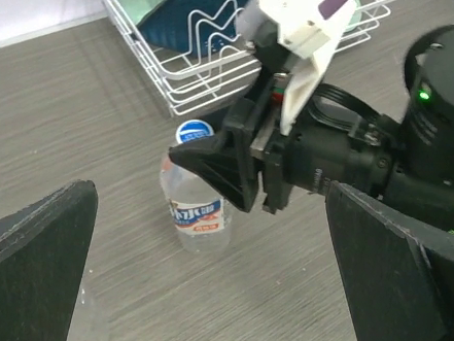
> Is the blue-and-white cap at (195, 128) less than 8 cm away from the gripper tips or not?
nope
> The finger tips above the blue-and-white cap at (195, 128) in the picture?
nope
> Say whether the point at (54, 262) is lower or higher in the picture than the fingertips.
lower
